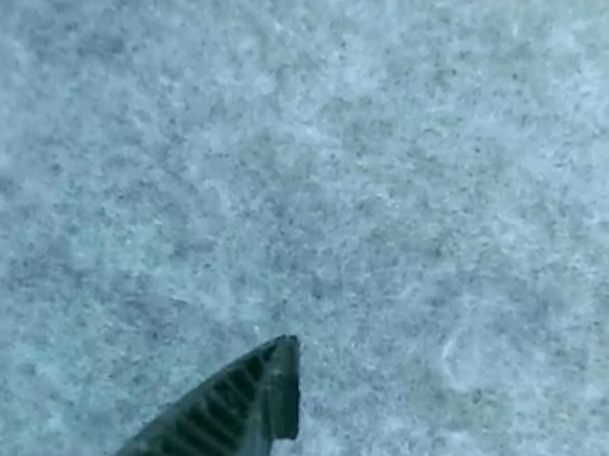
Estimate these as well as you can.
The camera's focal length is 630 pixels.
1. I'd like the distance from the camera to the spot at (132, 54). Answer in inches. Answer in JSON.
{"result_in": 6.0}
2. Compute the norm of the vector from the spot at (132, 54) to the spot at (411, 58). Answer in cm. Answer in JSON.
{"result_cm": 6.5}
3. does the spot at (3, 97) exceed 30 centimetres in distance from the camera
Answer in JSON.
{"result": false}
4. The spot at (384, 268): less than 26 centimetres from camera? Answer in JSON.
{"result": true}
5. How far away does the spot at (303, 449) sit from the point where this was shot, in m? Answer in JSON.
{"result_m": 0.134}
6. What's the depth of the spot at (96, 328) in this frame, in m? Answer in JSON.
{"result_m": 0.139}
